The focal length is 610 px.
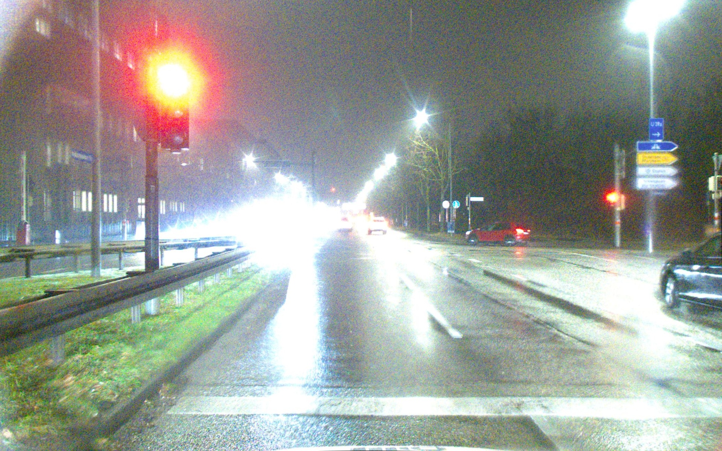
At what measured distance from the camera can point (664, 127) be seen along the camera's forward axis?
85.3 ft

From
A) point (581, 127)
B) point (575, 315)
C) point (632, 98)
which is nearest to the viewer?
point (575, 315)

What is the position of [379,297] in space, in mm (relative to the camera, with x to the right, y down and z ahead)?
(264, 1457, 12279)

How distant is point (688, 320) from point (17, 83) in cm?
4662

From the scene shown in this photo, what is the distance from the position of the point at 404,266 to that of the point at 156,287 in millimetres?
13167

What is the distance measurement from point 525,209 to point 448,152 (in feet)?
36.6

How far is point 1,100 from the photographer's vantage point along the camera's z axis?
41929mm

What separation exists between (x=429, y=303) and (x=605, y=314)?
121 inches

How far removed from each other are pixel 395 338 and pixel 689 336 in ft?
13.2

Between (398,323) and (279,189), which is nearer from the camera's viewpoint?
(398,323)

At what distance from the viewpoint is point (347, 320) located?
9589 millimetres

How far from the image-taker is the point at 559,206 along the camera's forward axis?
2239 inches

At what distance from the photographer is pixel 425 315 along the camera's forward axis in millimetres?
10101

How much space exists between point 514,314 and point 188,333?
555 cm

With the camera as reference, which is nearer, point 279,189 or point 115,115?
point 279,189

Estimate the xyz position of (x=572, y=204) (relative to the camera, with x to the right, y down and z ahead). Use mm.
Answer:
(18779, -1535, 55477)

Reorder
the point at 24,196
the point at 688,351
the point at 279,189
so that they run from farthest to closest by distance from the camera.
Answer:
1. the point at 279,189
2. the point at 24,196
3. the point at 688,351

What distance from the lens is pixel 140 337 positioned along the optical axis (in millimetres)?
6699

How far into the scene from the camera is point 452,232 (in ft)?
174

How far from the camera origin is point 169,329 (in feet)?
23.9

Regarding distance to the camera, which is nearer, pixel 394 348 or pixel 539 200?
pixel 394 348

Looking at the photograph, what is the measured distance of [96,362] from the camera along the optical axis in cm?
549

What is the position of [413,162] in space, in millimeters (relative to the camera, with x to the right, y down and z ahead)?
(4380, -5312, 57231)
